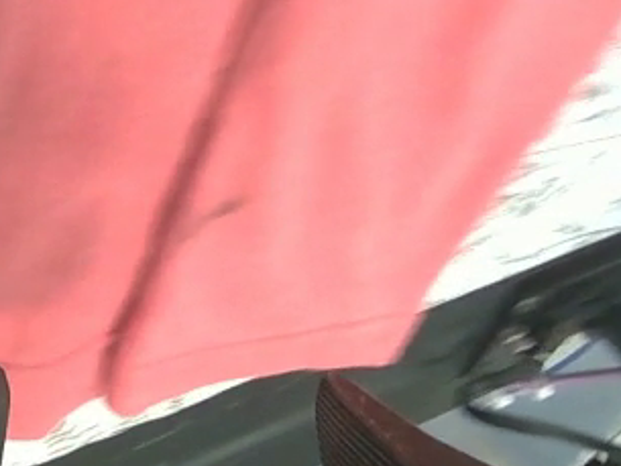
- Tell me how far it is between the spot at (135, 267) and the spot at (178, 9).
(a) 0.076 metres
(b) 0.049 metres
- a
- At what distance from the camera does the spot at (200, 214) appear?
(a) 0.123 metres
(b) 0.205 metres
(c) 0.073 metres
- b
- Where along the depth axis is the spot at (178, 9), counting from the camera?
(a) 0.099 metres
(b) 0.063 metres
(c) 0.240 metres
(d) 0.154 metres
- d
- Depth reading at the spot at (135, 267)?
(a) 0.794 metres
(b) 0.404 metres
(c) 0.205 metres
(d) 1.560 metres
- c
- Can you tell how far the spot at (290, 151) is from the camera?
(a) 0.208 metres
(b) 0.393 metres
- a
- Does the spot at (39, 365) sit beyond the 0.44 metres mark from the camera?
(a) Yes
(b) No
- b
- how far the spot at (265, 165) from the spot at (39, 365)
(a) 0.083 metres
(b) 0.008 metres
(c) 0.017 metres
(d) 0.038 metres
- a
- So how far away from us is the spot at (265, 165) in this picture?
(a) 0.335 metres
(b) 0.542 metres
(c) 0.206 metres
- c
